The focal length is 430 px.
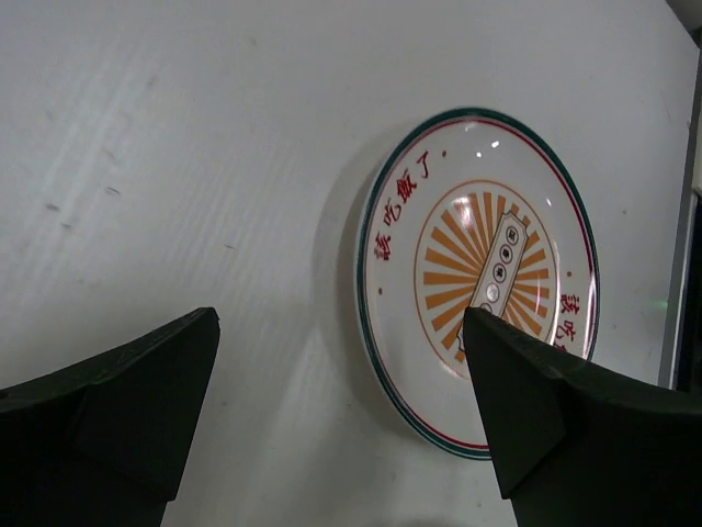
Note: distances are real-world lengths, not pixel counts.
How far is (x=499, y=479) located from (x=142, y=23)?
0.185 metres

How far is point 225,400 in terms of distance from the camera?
158 mm

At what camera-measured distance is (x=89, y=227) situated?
13.8 cm

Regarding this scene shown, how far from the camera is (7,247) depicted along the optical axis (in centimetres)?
12.7

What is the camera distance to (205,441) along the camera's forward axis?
153mm

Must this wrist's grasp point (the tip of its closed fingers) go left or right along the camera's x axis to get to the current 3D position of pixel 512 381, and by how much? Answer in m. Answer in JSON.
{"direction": "right", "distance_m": 0.043}

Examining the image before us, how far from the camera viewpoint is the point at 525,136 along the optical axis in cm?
23.8

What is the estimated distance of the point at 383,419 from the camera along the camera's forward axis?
0.636 feet

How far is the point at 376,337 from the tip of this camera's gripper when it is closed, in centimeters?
3.7

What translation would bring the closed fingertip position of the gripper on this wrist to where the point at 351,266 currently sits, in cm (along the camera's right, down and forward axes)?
(0.5, -1.8, 3.9)

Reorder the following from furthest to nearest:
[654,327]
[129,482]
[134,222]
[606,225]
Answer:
1. [654,327]
2. [606,225]
3. [134,222]
4. [129,482]

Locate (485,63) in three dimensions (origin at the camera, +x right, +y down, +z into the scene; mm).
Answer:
(76, -119, 246)

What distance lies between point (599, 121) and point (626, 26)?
101 mm

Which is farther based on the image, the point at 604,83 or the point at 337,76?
the point at 604,83

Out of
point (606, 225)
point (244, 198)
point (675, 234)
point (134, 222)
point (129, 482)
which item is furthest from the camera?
point (675, 234)

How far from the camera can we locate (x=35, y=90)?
13.2 cm

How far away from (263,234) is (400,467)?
123 millimetres

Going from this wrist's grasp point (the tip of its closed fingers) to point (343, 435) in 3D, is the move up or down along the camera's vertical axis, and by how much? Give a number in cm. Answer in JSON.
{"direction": "down", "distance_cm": 5.5}

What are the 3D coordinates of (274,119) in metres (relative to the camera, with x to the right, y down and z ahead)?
(-0.032, -0.061, 0.174)

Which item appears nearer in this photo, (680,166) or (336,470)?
(336,470)

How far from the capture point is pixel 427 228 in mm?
207

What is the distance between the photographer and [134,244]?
0.145 m

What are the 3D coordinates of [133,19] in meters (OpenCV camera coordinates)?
(-0.077, -0.087, 0.148)

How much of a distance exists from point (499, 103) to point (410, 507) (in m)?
0.223

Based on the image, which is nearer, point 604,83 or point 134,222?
point 134,222

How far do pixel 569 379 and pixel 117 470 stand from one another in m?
0.092

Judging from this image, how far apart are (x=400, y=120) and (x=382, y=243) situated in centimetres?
6.6
